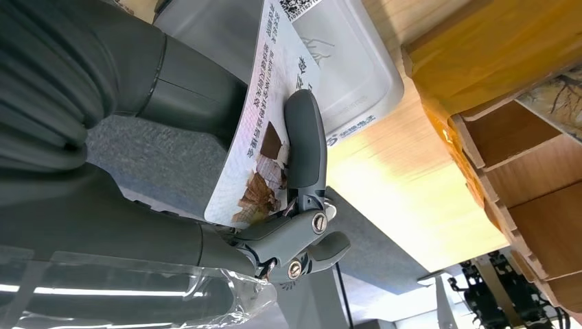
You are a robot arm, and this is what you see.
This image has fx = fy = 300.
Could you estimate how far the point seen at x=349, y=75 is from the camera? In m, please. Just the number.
0.159
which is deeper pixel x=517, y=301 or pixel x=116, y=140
pixel x=517, y=301
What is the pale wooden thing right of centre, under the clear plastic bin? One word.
Table
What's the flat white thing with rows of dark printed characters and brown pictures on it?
It's a printed card or sheet.
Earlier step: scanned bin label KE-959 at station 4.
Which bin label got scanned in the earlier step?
The bin label scanned was KE-959.
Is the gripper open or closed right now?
It's closed on the printed sheet.
